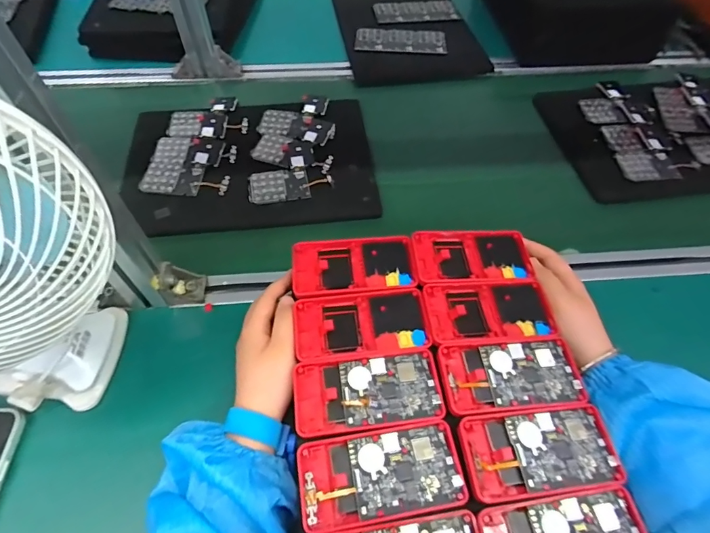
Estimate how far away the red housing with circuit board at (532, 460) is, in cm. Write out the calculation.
Edge pixels: (465, 463), (611, 441)
True size ~ 11.8 cm
Apparent size = sqrt((611 - 465)**2 + (463 - 441)**2) = 148 px
Focal length ~ 420 px
Depth = focal length * true size / apparent size = 420 * 11.8 / 148 = 33.5 cm
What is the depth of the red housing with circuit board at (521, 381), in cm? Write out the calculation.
Edge pixels: (442, 382), (575, 366)
True size ~ 11.7 cm
Apparent size = sqrt((575 - 442)**2 + (382 - 366)**2) = 134 px
Depth = focal length * true size / apparent size = 420 * 11.7 / 134 = 36.7 cm
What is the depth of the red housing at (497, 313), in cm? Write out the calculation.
Edge pixels: (427, 315), (548, 306)
True size ~ 11.6 cm
Apparent size = sqrt((548 - 427)**2 + (315 - 306)**2) = 121 px
Depth = focal length * true size / apparent size = 420 * 11.6 / 121 = 40.3 cm
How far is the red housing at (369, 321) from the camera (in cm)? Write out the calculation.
Edge pixels: (294, 332), (424, 314)
True size ~ 12.2 cm
Apparent size = sqrt((424 - 294)**2 + (332 - 314)**2) = 131 px
Depth = focal length * true size / apparent size = 420 * 12.2 / 131 = 39.1 cm
